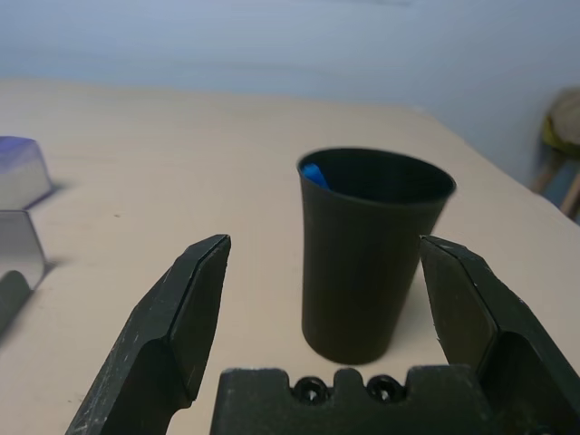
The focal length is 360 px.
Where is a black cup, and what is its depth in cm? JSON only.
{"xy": [372, 263], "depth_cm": 17.2}
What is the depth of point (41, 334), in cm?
21.4
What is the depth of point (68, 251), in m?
0.293
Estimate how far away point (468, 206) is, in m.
0.430
